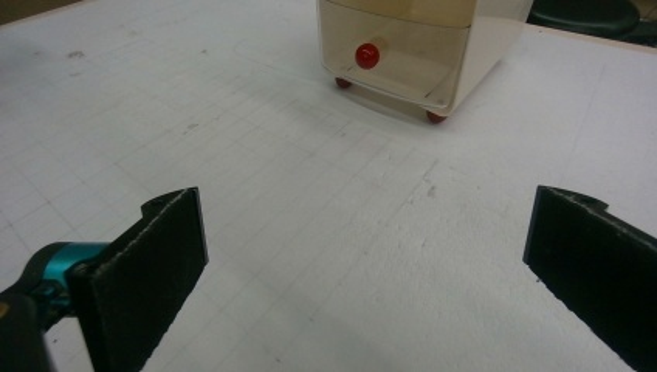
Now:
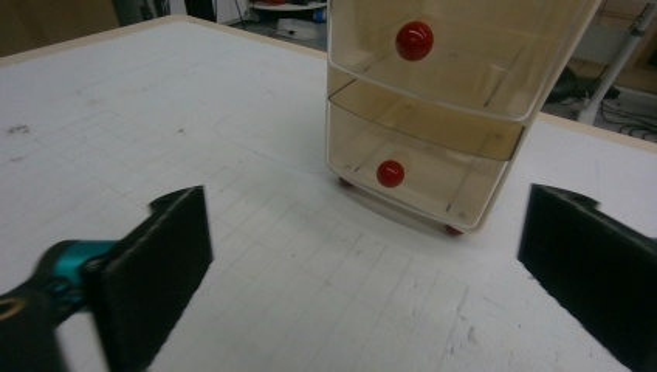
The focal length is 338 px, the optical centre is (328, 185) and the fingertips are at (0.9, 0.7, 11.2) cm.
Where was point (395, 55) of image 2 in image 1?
out of view
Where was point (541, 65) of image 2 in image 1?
out of view
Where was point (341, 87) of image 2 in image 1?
out of view
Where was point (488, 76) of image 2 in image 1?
out of view
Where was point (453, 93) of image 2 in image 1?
out of view
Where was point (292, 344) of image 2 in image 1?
[276, 192]
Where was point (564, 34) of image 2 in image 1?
out of view
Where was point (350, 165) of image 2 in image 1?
[345, 66]
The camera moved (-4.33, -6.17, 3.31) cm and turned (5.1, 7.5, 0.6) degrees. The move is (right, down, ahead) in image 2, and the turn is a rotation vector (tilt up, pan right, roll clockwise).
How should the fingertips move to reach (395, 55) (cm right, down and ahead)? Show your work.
Same point in image 1: out of view, so can't triangulate
Estimated depth ~ 18.6 cm
Right of the camera = (x - centre x) * depth / focal length = (395 - 328) * 18.6 / 338 = 3.7 cm
Down from the camera = (y - centre y) * depth / focal length = (55 - 185) * 18.6 / 338 = -7.2 cm
From the fingertips = (right, down, depth) - fingertips = (3.7, -7.2, 18.6) - (0.9, 0.7, 11.2) = (2.8, -7.9, 7.4) cm
Would closing now pinch that exact spot? no
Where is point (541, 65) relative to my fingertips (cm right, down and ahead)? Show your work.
Same point in image 1: out of view, so can't triangulate
Estimated depth ~ 15.4 cm
Right of the camera = (x - centre x) * depth / focal length = (541 - 328) * 15.4 / 338 = 9.7 cm
Down from the camera = (y - centre y) * depth / focal length = (65 - 185) * 15.4 / 338 = -5.5 cm
From the fingertips = (right, down, depth) - fingertips = (9.7, -5.5, 15.4) - (0.9, 0.7, 11.2) = (8.8, -6.2, 4.2) cm
Would closing now pinch that exact spot? no
